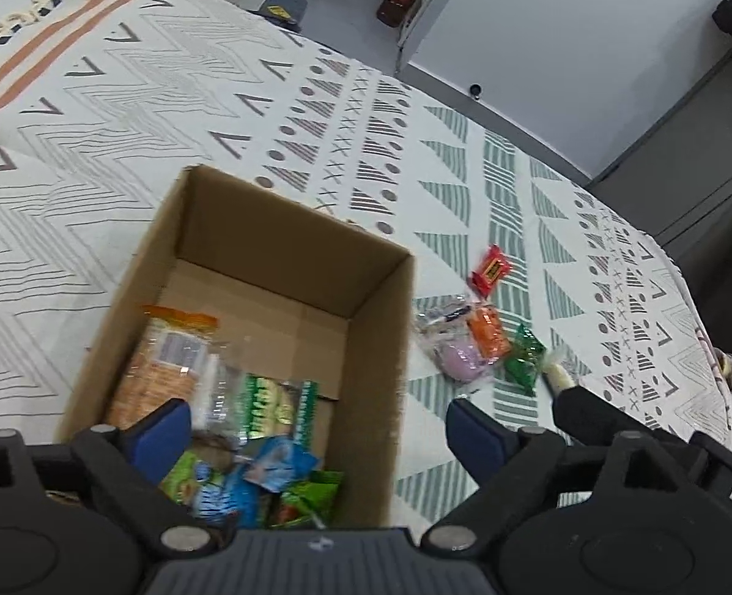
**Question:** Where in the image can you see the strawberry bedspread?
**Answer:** Not visible

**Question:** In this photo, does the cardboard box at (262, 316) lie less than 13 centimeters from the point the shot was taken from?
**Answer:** No

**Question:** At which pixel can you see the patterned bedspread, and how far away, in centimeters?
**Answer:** (79, 144), 33.3 centimeters

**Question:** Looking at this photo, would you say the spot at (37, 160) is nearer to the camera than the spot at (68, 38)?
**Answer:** Yes

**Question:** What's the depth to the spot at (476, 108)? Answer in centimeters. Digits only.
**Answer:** 154.8

